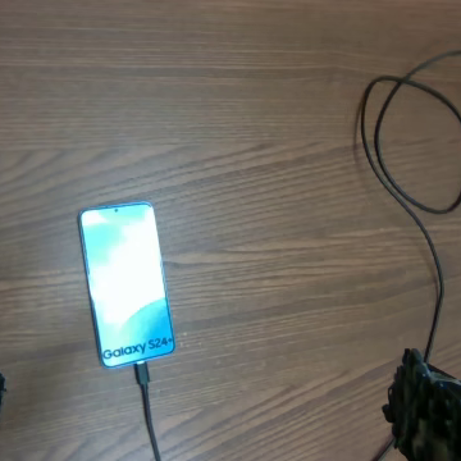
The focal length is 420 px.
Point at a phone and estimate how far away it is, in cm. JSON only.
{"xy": [119, 234], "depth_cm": 42.3}
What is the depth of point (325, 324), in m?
0.498
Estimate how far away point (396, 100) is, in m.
0.583
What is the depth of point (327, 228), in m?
0.516
